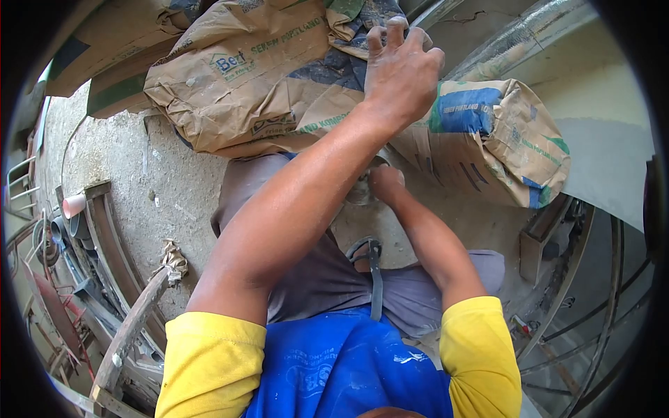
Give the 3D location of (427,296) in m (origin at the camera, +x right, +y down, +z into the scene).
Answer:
(0.204, 0.191, 0.413)

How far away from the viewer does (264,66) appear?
20.8 cm

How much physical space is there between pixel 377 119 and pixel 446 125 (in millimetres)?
277

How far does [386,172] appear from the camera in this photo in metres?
0.489

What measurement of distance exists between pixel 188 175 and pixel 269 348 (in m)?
0.622

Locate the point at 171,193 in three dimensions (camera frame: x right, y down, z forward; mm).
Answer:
(-574, -58, 591)

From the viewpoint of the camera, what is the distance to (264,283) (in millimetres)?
189

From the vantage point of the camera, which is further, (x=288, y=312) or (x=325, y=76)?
(x=288, y=312)

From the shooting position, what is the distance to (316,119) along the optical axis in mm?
255

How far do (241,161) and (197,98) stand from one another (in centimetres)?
10.6

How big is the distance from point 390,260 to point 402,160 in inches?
15.07

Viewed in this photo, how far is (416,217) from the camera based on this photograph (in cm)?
36.8

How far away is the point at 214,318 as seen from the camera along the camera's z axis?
0.463 feet

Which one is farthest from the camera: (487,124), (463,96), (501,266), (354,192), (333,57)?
(354,192)

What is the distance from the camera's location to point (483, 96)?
257mm

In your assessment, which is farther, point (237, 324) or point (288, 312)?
point (288, 312)

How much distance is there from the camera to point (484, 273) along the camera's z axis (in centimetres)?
36.5

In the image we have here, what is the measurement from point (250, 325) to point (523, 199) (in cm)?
51.4

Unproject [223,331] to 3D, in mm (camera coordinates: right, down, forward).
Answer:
(-91, 99, 137)

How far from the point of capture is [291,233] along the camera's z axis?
185 mm

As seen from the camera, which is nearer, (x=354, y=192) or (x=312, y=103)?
(x=312, y=103)

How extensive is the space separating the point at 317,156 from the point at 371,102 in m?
0.083

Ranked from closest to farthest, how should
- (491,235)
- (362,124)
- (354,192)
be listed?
(362,124), (354,192), (491,235)
